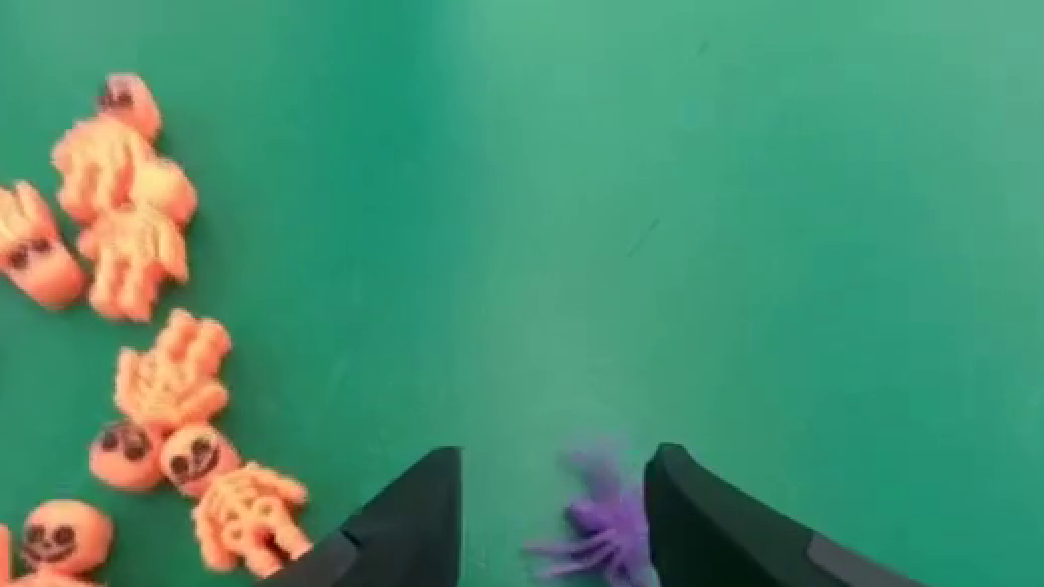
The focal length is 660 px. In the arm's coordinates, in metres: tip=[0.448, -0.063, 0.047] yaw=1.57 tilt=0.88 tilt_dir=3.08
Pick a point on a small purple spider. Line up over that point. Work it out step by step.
Small purple spider: pixel (600, 527)
Going straight down, the gripper lands at: (534, 517)
Offset right in the picture: about 0.013 m
Offset up in the picture: about -0.002 m
Picture right, in the arm's axes = (cos(yaw), sin(yaw)) = (cos(1.57), sin(1.57)) = (0.001, 1.000)
Picture up, in the arm's axes = (-sin(yaw), cos(yaw)) = (-1.000, 0.001)
Move = offset right * picture right + offset up * picture up = 0.013 * (0.001, 1.000) + (-0.002) * (-1.000, 0.001) = (0.002, 0.013) m
Goal = tip + move = (0.448, -0.063) + (0.002, 0.013) = (0.450, -0.050) m
Length of the move = sqrt(0.002^2 + 0.013^2) = 0.013 m
Lined up to begin with (within 0.02 m)? 0.013 < 0.02, so yes
